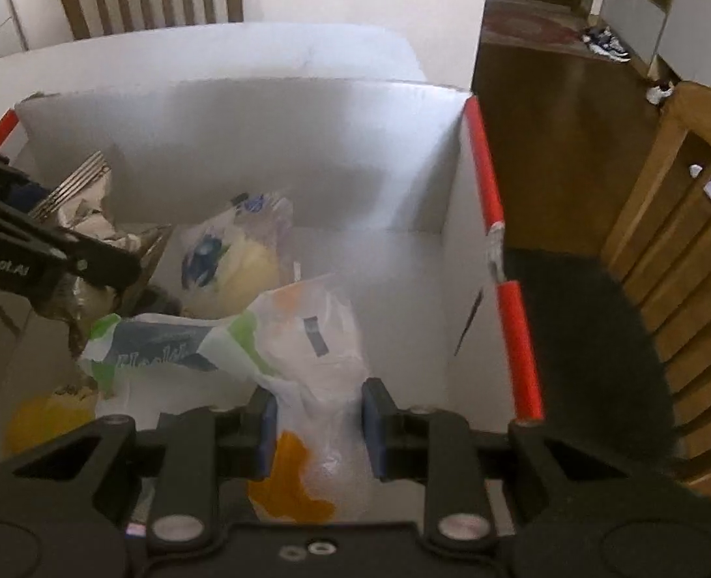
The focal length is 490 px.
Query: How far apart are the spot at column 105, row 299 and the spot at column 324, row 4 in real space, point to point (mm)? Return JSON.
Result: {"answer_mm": 1153}
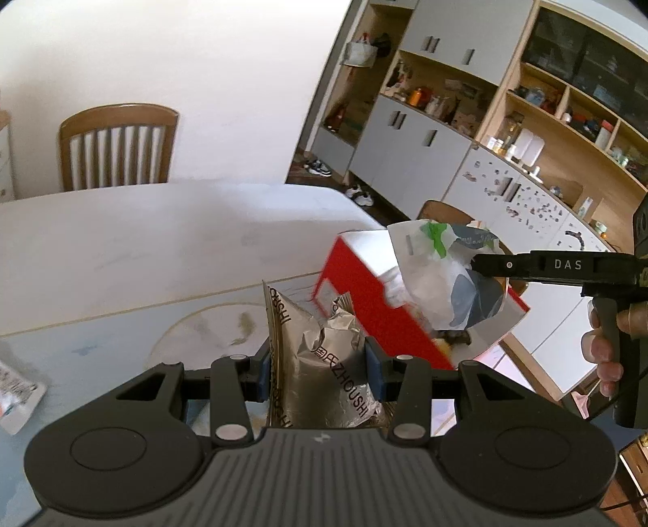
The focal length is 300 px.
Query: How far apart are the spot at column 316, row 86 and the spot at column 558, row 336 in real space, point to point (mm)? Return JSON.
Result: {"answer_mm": 2087}
